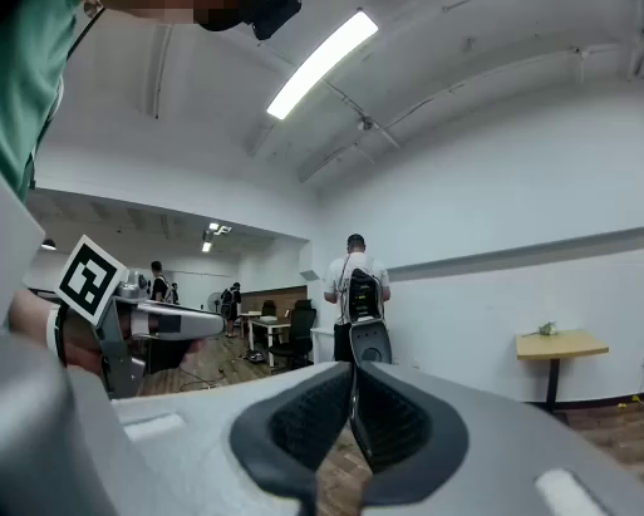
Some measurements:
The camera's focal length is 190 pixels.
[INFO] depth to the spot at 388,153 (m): 2.4
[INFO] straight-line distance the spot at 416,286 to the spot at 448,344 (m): 0.7
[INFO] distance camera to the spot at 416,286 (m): 2.0
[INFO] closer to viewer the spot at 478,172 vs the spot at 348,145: spot at 478,172
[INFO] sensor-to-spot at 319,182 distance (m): 3.4
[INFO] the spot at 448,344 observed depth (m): 1.6
